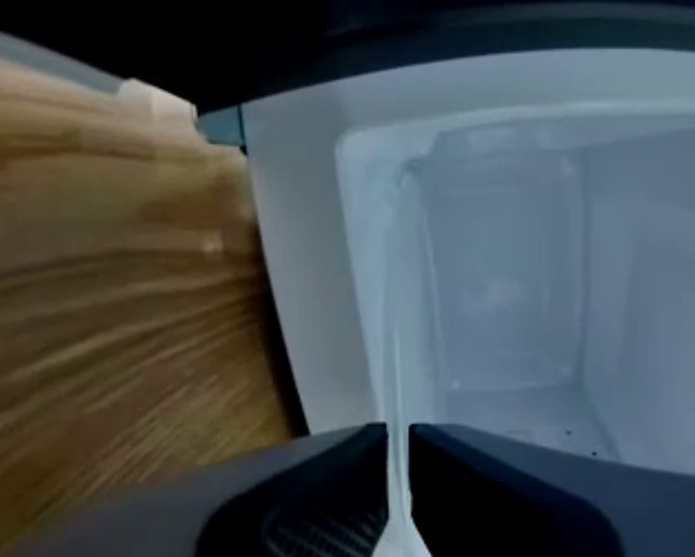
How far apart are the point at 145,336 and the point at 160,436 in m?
0.026

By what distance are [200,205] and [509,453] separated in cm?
11.2

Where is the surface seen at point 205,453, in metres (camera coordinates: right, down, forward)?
(-0.043, 0.052, 0.093)

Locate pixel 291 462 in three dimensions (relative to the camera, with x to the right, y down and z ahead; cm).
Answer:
(-1.5, 4.7, 8.1)

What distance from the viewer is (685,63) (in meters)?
0.052

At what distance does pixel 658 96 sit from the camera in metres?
0.060

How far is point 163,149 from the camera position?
0.279 ft

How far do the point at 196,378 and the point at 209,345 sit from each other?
1.1 centimetres

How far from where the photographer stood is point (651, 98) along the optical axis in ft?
0.199

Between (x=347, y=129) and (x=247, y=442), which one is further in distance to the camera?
(x=247, y=442)

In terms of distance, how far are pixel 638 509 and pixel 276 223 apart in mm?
109

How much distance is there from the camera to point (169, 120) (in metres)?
0.086

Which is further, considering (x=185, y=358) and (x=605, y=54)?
(x=185, y=358)

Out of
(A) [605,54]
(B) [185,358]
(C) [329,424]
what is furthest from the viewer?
(C) [329,424]

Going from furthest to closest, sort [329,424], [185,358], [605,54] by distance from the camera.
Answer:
1. [329,424]
2. [185,358]
3. [605,54]

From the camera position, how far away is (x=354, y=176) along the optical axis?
0.320 ft

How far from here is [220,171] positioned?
0.107 metres

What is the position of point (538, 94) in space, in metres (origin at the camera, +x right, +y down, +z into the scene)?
(0.048, -0.048, 0.070)

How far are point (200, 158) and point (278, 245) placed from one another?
0.124 ft

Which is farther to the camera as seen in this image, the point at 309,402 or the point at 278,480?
the point at 309,402

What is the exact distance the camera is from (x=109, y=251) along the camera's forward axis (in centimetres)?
7.1

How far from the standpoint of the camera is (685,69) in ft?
0.174

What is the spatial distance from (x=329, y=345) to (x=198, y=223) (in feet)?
0.180
